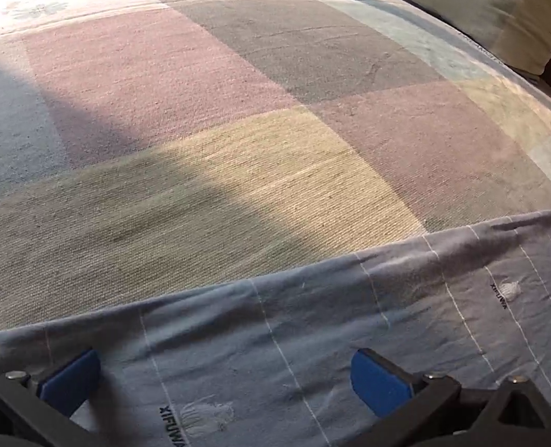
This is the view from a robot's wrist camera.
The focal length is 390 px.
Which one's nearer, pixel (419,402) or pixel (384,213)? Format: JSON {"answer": "pixel (419,402)"}
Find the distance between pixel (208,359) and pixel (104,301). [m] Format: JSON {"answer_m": 0.052}
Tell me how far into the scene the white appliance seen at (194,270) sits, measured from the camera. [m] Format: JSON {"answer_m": null}
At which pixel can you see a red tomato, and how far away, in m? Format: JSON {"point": null, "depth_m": null}
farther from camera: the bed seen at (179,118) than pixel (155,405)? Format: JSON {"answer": true}
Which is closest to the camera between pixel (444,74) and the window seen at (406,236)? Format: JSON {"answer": null}
